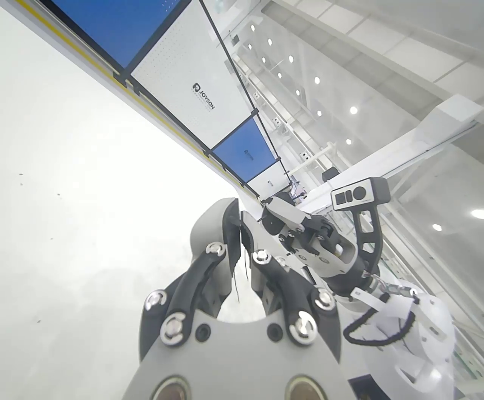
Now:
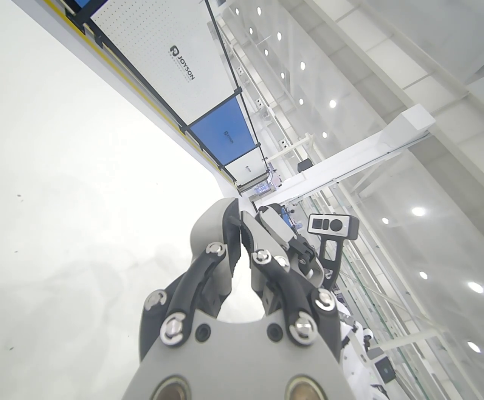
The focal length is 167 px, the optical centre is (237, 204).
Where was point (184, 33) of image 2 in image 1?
[203, 71]
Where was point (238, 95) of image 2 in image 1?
[255, 116]
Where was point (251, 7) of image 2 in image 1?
[262, 39]
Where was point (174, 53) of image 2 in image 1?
[196, 89]
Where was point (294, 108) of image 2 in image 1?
[313, 120]
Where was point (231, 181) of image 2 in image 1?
[254, 196]
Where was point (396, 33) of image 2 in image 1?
[415, 31]
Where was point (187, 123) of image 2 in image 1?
[210, 147]
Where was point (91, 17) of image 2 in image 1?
[131, 74]
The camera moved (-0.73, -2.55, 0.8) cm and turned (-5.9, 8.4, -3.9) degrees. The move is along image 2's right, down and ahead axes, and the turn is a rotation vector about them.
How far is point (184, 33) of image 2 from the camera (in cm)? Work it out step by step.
Match in image 1: (203, 71)
Lens distortion: small
With the camera's turn undone = (203, 71) rotated by (5.9, -8.4, 3.9) degrees = (183, 31)
Shift in y = 31 - 33 = -2 px, too small to triangulate
Estimated depth ≈ 131.1 cm
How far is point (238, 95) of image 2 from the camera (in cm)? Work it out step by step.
Match in image 1: (255, 116)
Lens distortion: small
With the camera's turn undone = (255, 116) rotated by (5.9, -8.4, 3.9) degrees = (238, 94)
Shift in y = 94 - 95 = -1 px, too small to triangulate
Estimated depth ≈ 184.1 cm
